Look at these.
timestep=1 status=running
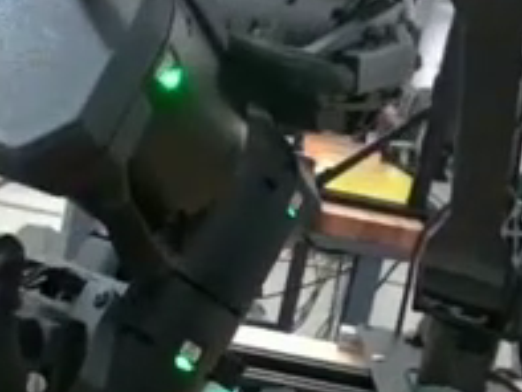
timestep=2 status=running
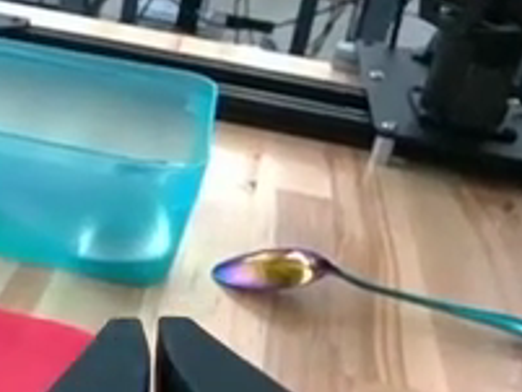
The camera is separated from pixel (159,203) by 14.6 inches.
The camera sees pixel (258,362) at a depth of 14.2 inches.
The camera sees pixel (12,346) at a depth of 9.7 inches.
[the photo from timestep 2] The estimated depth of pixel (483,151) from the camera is 22.9 inches.
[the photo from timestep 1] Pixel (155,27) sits 8.0 inches from the camera.
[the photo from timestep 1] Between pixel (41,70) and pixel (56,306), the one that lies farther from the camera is pixel (56,306).
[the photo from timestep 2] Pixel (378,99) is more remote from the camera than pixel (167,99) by 6.2 inches.
